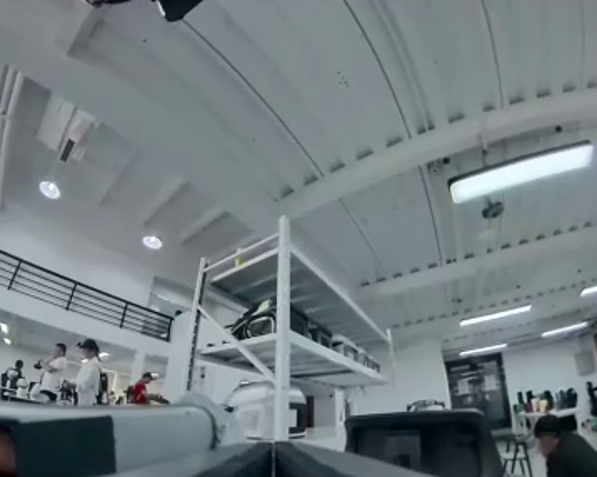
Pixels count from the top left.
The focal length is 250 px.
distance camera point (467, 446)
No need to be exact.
Around 1 foot.
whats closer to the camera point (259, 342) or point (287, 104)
Point (259, 342).
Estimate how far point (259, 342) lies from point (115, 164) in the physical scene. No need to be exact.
Around 15 feet.
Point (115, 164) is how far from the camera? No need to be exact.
Around 12 feet.
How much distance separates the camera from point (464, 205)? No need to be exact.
Around 8 feet.
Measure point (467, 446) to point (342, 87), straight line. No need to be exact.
Around 6 feet.
